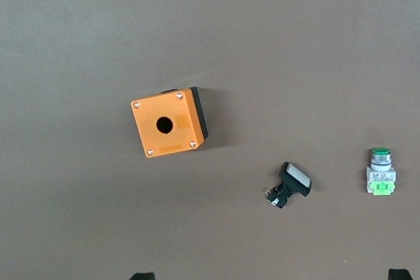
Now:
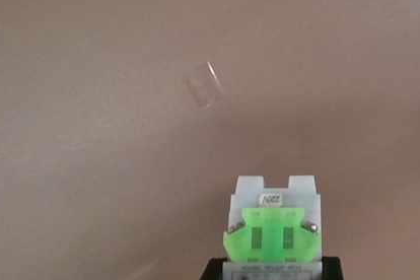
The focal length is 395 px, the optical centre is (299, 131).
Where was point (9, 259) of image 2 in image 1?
[116, 43]
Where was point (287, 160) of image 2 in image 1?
[316, 32]
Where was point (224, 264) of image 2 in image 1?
on the gripper
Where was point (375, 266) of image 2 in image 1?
[344, 106]
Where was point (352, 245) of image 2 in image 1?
[335, 90]
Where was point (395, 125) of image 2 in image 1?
[379, 30]
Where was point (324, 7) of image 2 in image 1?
out of view
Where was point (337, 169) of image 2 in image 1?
[341, 45]
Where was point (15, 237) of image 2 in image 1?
[126, 30]
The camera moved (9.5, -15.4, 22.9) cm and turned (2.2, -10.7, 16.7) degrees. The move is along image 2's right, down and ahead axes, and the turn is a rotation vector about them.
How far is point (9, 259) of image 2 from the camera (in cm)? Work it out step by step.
In image 1: (116, 43)
Lens distortion: small
Without the rotation = (116, 43) rotated by (-2.2, 10.7, -16.7) degrees = (185, 106)
Shift in x = 185 - 9 = 176 px
Pixels from centre = 185 - 299 = -114 px
Depth = (focal length * move right - pixels from centre * move ahead) / shift = (395 * 9.5 - (-114) * 22.9) / 176 = (3752.5 - (-2610.6)) / 176 = 6363.1 / 176 = 36.2 cm
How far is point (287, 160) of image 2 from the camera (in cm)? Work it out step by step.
In image 1: (316, 32)
Lens distortion: small
Without the rotation = (316, 32) rotated by (-2.2, 10.7, -16.7) degrees = (362, 35)
Shift in y = 35 - 160 = -125 px
Pixels from centre = 35 - 131 = -96 px
Depth = (focal length * move down - pixels from centre * move ahead) / shift = (395 * (-15.4) - (-96) * 22.9) / (-125) = (-6083 - (-2198.4)) / (-125) = -3884.6 / (-125) = 31.1 cm
